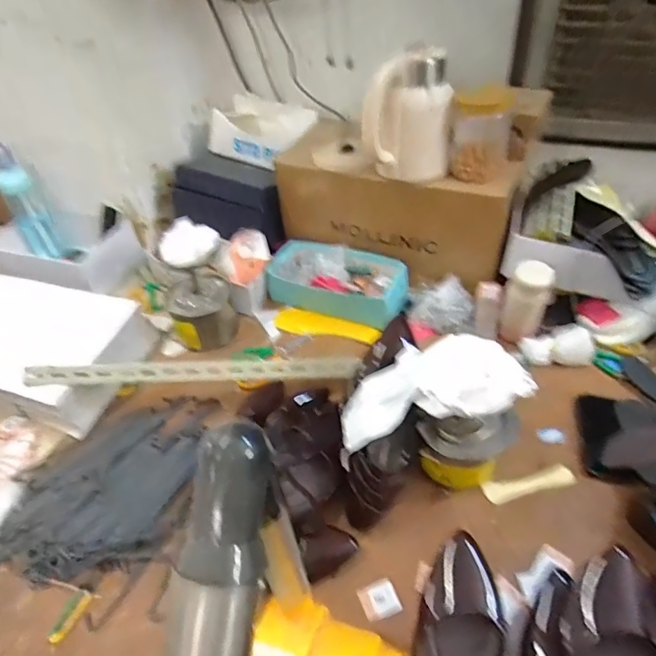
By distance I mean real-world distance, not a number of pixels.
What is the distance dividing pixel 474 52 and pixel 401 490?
870mm

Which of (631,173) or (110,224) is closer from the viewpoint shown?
(631,173)

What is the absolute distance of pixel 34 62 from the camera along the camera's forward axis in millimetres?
1026

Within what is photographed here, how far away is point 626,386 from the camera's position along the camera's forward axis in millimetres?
891

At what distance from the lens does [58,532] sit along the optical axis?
73.7 centimetres

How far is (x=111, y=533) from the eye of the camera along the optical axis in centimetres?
76.0

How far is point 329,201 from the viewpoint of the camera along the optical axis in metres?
1.081

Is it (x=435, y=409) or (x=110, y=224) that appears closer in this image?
(x=435, y=409)

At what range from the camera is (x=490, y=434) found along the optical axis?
738 millimetres

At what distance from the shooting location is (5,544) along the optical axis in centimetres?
76.1

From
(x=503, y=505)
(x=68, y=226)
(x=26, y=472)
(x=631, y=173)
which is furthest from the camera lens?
(x=68, y=226)

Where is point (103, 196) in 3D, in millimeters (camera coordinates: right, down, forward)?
(-547, -320, 1201)

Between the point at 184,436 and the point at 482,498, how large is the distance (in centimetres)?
50.9

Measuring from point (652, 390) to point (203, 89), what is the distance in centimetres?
120.5

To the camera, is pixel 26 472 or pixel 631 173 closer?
pixel 26 472

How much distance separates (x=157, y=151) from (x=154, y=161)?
30 millimetres

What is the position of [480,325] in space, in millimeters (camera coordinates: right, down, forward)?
(312, -5, 1004)

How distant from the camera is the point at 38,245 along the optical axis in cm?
128.3

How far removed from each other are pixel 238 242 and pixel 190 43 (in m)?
0.534

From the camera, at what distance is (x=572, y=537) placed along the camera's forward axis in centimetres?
72.7

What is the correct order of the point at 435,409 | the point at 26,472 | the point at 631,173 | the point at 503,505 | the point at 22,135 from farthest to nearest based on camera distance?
the point at 22,135 > the point at 631,173 > the point at 26,472 > the point at 503,505 > the point at 435,409

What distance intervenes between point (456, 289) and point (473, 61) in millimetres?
475

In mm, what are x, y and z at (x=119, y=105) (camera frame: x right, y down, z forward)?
(-459, -488, 1083)
